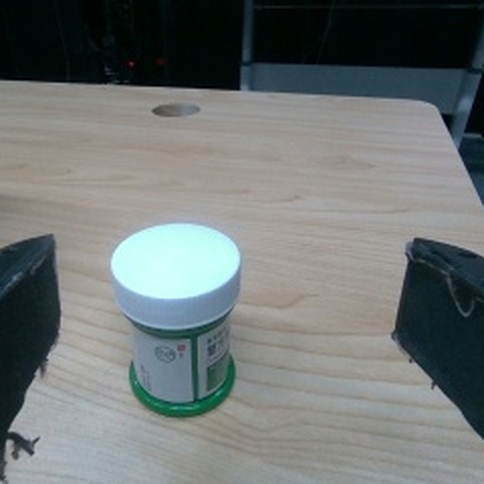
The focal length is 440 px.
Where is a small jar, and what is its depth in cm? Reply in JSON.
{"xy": [178, 261], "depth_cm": 13.8}
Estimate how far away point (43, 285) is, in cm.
8.5
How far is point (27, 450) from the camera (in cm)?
14.2
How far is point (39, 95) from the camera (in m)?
0.51
